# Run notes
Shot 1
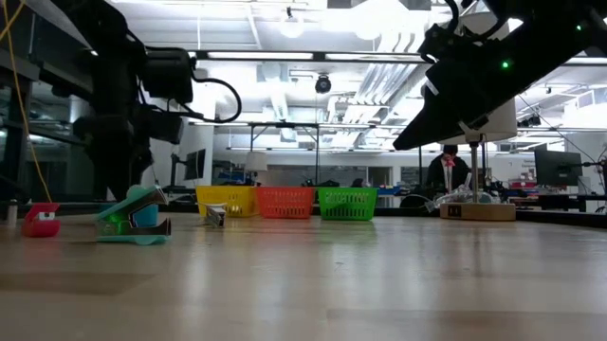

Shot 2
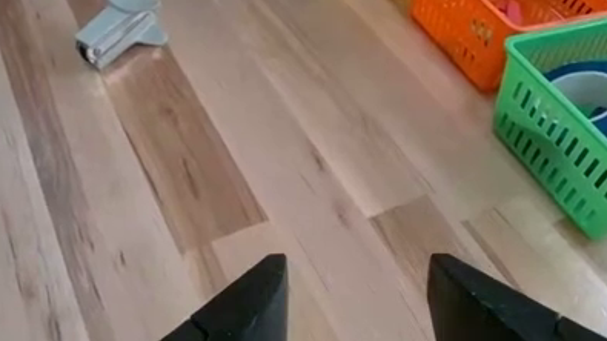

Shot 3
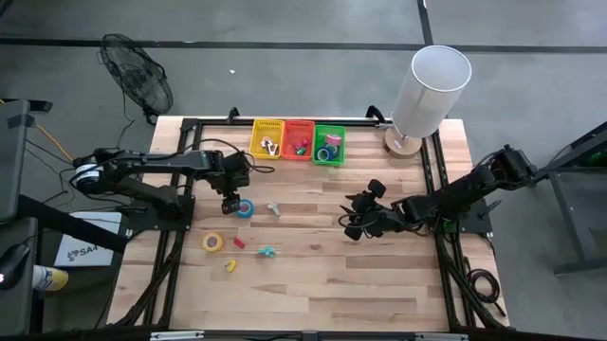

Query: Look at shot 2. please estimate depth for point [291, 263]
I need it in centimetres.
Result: 22 cm
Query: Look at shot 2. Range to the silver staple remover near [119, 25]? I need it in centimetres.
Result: 28 cm
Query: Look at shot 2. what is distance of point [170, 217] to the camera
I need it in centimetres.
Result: 23 cm
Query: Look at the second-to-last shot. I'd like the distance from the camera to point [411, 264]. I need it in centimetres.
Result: 23 cm
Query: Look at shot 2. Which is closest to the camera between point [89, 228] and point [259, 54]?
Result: point [89, 228]
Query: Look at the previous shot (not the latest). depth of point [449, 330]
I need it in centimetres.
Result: 9 cm
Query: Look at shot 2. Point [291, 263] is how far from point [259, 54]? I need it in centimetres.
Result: 15 cm
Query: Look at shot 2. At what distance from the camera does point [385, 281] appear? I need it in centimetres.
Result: 22 cm
